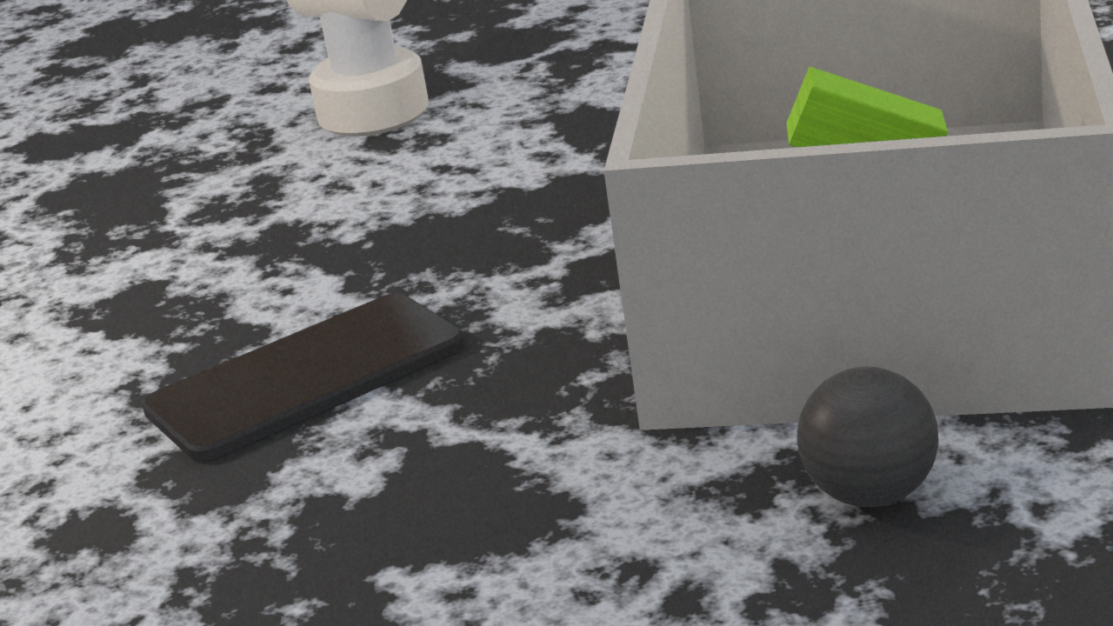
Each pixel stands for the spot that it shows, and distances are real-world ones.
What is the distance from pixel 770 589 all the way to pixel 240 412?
27.3 cm

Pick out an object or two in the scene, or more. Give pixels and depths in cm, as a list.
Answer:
- block (856,114): 77.5 cm

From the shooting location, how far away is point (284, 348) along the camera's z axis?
2.906 ft

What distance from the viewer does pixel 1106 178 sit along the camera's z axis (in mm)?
710

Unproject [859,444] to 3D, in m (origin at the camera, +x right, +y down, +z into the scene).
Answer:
(0.111, 0.048, 0.688)

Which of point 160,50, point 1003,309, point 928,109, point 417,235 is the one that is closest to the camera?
point 1003,309

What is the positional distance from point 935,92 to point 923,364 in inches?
11.48

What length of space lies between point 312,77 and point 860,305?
496mm

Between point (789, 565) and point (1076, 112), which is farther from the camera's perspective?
point (1076, 112)

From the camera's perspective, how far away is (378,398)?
2.780 feet

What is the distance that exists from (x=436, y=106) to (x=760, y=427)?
1.475 ft

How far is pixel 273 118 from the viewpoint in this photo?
3.885 ft

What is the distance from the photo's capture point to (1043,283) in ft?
2.41

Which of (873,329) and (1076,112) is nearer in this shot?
(873,329)

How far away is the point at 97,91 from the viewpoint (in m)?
1.28

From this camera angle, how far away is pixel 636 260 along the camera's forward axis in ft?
2.47

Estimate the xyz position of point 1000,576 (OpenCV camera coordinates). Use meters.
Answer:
(0.158, 0.094, 0.670)

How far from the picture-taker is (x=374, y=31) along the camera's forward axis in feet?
3.68
